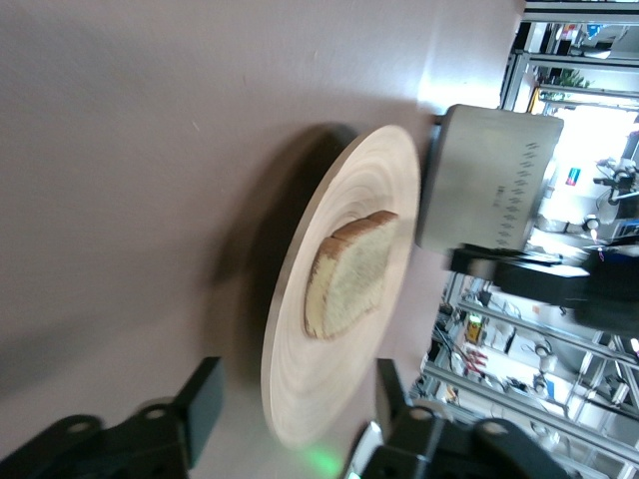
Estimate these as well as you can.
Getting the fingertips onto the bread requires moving 27 millimetres right, 17 millimetres up and 136 millimetres forward.
